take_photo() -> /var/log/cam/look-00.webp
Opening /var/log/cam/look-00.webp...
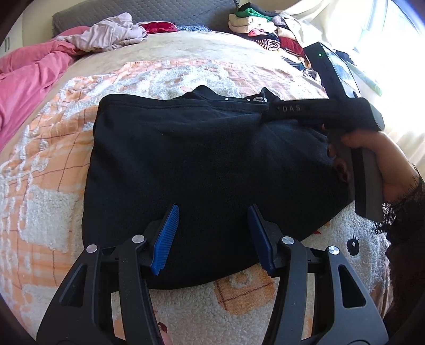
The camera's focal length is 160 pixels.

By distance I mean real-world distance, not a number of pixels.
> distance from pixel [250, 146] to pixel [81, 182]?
About 18.3 cm
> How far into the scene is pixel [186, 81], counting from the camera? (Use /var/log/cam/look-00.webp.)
About 29.4 cm
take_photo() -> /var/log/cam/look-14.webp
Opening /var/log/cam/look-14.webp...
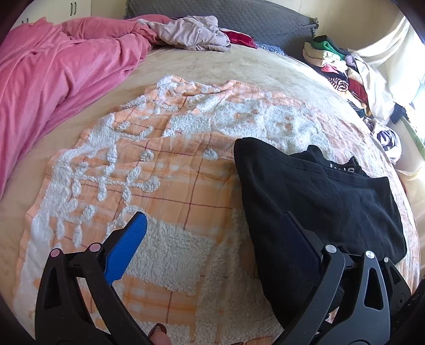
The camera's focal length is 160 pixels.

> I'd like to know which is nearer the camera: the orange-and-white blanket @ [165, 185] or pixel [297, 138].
The orange-and-white blanket @ [165, 185]
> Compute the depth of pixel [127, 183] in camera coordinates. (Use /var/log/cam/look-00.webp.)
About 12.0 cm
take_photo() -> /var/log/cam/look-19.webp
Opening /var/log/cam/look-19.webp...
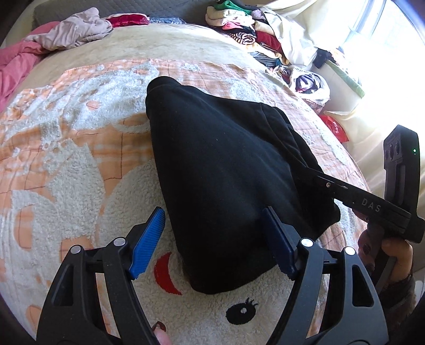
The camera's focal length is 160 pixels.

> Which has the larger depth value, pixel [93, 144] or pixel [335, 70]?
Pixel [335, 70]
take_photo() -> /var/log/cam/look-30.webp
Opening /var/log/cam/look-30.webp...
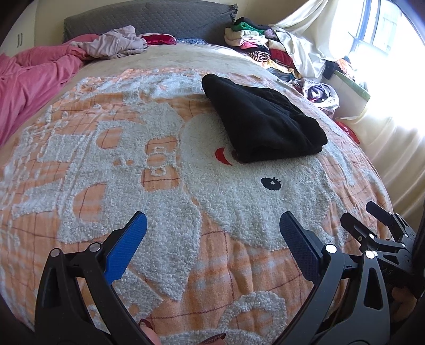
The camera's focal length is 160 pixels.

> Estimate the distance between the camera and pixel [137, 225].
About 9.5 cm
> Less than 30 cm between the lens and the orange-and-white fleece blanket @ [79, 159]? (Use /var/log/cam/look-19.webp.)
Yes
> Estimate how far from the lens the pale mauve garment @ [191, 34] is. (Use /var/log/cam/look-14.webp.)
About 64.3 cm
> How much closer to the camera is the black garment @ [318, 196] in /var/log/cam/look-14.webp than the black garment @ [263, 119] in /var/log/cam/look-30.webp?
5.3 cm
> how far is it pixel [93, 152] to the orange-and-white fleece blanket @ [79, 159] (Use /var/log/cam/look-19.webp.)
About 2.2 cm
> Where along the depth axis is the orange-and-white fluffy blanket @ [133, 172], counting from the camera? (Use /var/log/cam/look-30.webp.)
About 19.4 cm
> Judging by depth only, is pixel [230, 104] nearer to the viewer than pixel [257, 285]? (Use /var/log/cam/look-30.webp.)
No
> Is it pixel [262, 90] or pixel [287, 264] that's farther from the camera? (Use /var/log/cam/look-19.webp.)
Pixel [262, 90]
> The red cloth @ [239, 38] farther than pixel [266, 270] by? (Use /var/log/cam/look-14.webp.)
About 94.3 cm
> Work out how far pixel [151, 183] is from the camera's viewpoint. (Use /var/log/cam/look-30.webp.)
About 18.5 cm
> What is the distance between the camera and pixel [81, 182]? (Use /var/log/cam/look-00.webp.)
About 13.5 cm
